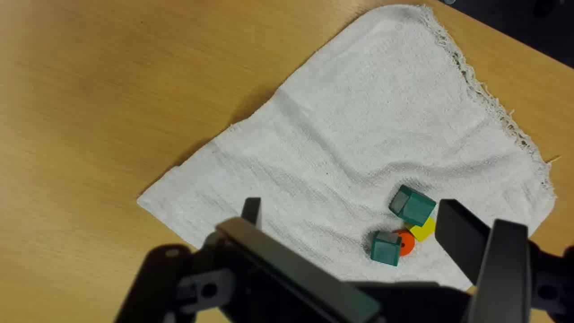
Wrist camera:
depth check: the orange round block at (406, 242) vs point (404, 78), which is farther The orange round block at (406, 242).
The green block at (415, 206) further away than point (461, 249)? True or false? True.
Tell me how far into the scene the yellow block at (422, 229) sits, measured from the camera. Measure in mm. Roughly 439 millimetres.
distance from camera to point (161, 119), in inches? Roughly 14.3 inches.
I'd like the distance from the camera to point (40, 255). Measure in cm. Roughly 39.3 centimetres.
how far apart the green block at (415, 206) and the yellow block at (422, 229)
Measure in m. Roughly 0.053 metres.
